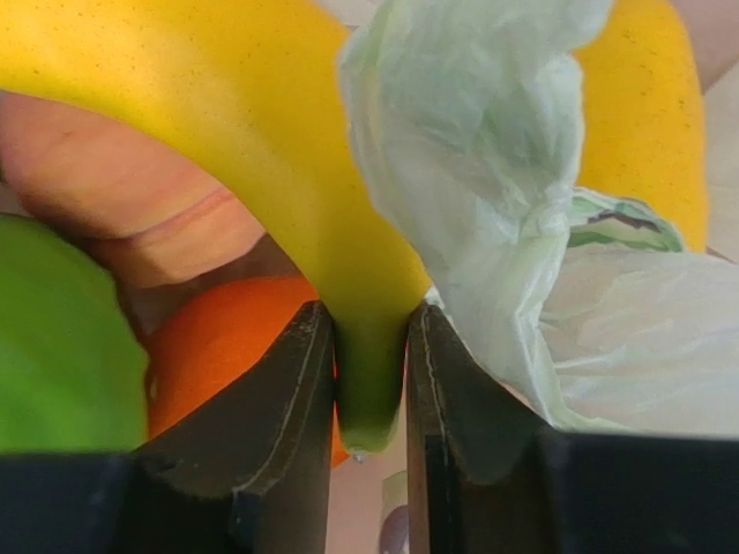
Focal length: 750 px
<question>Which object lies further away from the lens, point (734,81) or the banana at (157,52)?</question>
<answer>That would be point (734,81).</answer>
<question>ok so point (694,218) and point (694,514), which one is further away from the camera in this shot</question>
<answer>It would be point (694,218).</answer>
<question>Can you tell how far point (179,42) is from the camera?</question>
<answer>11.3 cm.</answer>
<question>distance from point (694,218) to point (179,42)?</question>
<answer>About 17.0 cm.</answer>
<question>Depth reading at point (68,182)?</question>
<answer>15.9 cm from the camera.</answer>
<question>Depth of point (628,104) from the viewer?</question>
<answer>20.9 cm, roughly.</answer>
